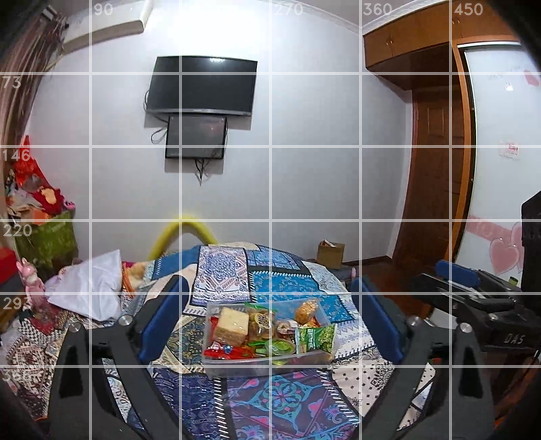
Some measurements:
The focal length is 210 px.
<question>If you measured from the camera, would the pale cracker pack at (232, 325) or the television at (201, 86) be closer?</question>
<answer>the pale cracker pack</answer>
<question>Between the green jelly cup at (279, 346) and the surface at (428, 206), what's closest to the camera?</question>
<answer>the green jelly cup at (279, 346)</answer>
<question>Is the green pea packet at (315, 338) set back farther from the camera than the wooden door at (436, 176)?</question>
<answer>no</answer>
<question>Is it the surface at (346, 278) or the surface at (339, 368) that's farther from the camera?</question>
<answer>the surface at (346, 278)</answer>
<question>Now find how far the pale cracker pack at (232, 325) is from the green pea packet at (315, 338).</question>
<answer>approximately 0.15 meters</answer>
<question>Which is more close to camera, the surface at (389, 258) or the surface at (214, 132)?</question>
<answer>the surface at (214, 132)</answer>
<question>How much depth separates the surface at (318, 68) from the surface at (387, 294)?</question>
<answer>approximately 0.26 meters</answer>
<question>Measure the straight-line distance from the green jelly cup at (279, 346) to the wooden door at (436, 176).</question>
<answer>approximately 2.06 meters</answer>
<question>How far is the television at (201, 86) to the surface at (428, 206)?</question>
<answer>approximately 2.19 meters</answer>
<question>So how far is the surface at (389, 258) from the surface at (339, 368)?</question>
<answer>approximately 2.22 meters</answer>
